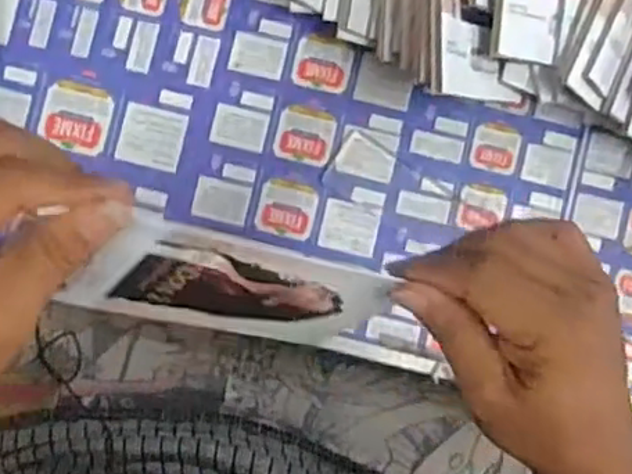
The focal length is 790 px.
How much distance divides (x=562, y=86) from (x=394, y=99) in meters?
0.12

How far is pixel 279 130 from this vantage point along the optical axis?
62.2cm

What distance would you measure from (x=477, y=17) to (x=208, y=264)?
352mm

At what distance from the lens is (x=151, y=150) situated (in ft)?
1.99

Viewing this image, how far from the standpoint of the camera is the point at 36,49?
608mm

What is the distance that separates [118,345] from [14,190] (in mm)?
361

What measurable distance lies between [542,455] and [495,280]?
80mm

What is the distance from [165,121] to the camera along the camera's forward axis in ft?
2.00

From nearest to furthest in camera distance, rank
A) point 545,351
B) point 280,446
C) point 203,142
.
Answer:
1. point 545,351
2. point 280,446
3. point 203,142

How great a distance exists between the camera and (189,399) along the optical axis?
0.56m

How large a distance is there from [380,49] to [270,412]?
0.929 ft

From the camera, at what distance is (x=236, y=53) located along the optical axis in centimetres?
62.6

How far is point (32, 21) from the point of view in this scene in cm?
61.0

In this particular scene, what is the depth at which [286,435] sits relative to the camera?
56.5 centimetres

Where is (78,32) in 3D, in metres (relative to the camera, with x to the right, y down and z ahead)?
(-0.187, -0.160, 0.614)

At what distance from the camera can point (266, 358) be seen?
632 millimetres

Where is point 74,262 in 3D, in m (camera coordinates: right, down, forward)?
(-0.086, 0.009, 0.275)

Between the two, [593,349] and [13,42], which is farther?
[13,42]

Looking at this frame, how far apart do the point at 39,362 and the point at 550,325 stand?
15.72 inches

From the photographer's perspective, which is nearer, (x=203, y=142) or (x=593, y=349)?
(x=593, y=349)

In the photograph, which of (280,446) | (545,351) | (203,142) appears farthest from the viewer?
(203,142)

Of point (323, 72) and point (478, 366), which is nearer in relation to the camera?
point (478, 366)

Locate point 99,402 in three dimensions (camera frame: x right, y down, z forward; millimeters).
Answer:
(-160, 122, 565)
